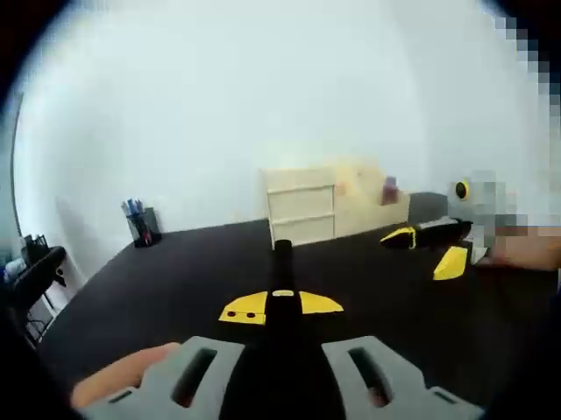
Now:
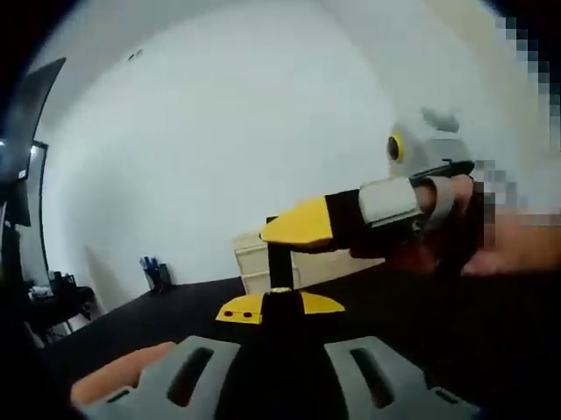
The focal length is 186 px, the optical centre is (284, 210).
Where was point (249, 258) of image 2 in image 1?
[281, 199]
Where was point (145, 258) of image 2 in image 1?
[129, 202]
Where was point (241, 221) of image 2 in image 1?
[252, 157]
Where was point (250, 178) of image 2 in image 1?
[269, 110]
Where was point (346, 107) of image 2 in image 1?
[376, 65]
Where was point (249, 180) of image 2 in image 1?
[267, 112]
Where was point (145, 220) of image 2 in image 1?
[129, 155]
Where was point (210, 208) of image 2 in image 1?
[216, 139]
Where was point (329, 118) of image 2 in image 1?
[358, 70]
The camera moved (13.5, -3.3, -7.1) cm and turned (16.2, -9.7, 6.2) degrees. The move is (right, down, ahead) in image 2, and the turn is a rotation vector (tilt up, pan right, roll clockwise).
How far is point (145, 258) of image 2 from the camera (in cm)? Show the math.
In image 1: (129, 202)
Lens distortion: too large to triangulate
Estimated depth: about 50.6 cm
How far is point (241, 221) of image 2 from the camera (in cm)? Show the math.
In image 1: (252, 157)
Lens distortion: small
With the camera's turn undone = (252, 157) rotated by (-16.2, 9.7, -6.2) degrees = (282, 213)
Disparity in x = 282 - 241 = 41 px
Pixels from centre = 282 - 284 = -2 px
Depth = (focal length * move right - pixels from centre * move ahead) / disparity = (186 * 13.5 - (-2) * (-7.1)) / 41 = (2511 - 14.2) / 41 = 2496.8 / 41 = 60.9 cm
